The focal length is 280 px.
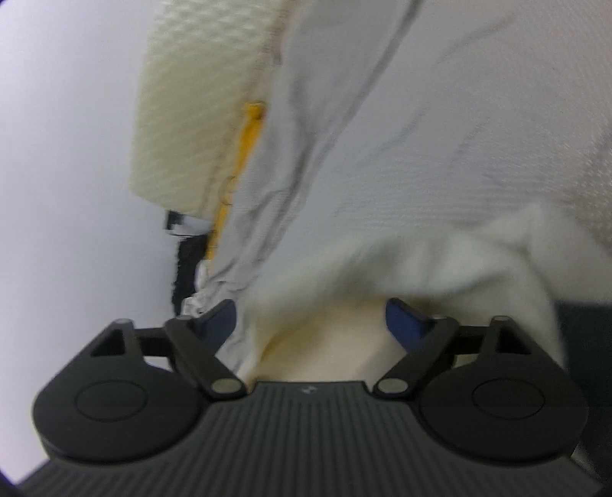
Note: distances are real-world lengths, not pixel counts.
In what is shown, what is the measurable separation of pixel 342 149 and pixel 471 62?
20.9 cm

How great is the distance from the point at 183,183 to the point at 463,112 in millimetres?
912

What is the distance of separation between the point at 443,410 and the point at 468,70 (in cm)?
21.2

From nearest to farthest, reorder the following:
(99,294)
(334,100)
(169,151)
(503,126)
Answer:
(503,126) → (334,100) → (169,151) → (99,294)

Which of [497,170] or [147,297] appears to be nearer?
[497,170]

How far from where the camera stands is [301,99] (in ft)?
1.351

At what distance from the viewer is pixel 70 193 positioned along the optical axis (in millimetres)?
954

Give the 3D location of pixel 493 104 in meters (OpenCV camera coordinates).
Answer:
(0.111, -0.083, 0.133)

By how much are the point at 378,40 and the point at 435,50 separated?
0.134 metres

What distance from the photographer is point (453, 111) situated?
168 mm

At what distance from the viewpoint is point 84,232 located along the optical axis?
1085 mm

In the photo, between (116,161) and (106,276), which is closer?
(116,161)

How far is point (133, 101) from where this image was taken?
0.687 meters

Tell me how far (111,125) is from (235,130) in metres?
0.490

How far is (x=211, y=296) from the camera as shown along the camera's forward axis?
0.716 meters

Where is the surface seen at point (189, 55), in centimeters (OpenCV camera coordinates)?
(-32.3, -48.5, 57.7)

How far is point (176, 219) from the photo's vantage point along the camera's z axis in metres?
1.080

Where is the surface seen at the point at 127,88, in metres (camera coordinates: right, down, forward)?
(-0.583, -0.480, 0.658)

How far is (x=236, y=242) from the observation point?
603 millimetres

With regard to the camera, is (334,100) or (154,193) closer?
(334,100)

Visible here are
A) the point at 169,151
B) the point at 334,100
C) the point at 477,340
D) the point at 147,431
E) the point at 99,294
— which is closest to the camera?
the point at 147,431

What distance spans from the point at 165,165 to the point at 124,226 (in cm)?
51.3

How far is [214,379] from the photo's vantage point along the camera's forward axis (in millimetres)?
60
